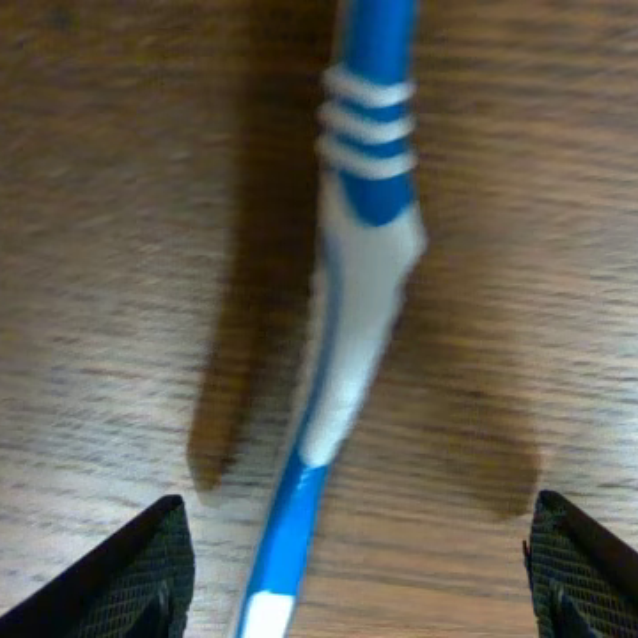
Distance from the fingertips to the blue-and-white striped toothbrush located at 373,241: 2.0 inches.
